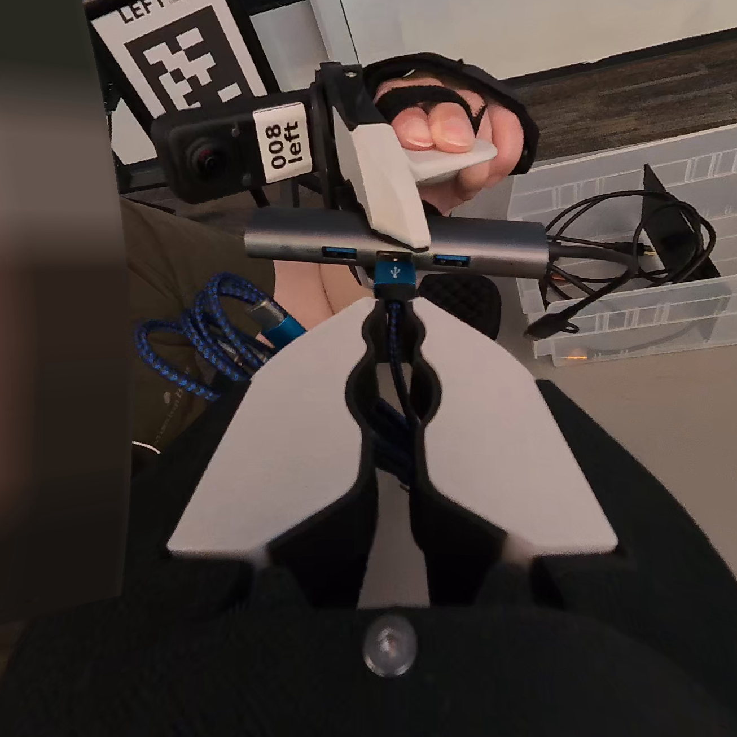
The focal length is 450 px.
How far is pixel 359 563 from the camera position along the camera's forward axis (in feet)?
1.230

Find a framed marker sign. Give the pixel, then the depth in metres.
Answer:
(184,51), 0.715 metres

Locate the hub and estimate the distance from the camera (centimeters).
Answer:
(488, 241), 15.1 centimeters

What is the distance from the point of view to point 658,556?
63 millimetres

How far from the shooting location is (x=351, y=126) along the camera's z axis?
16.4 cm

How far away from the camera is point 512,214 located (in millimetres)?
512

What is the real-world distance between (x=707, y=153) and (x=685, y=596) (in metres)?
0.552

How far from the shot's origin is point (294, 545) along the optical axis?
0.226 feet

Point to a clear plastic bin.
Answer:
[735, 250]

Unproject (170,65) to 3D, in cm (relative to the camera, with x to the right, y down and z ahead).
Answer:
(-32.1, -49.8, 72.0)

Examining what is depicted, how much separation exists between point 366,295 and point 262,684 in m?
0.396

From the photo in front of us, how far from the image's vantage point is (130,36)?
26.56 inches

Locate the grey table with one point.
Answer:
(735, 461)

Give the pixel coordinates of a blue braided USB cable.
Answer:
(395, 332)

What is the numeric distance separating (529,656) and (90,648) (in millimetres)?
51

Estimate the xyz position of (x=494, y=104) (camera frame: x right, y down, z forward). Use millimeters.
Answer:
(65, -136, 217)

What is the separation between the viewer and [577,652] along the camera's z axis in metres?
0.051

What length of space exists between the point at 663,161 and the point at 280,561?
1.832ft

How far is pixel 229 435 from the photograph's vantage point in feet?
0.281
